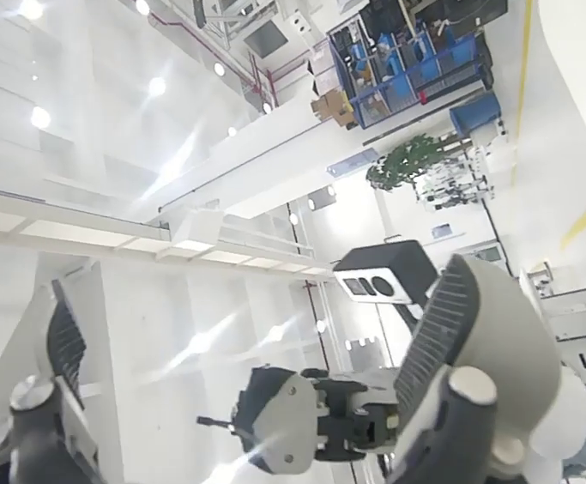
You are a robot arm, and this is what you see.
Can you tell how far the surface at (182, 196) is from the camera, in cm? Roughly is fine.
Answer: 638 cm
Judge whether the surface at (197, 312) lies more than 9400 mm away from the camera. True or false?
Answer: false
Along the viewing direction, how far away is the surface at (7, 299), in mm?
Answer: 4115 mm
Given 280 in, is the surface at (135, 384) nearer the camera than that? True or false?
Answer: true
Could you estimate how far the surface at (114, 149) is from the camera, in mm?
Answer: 5350 mm
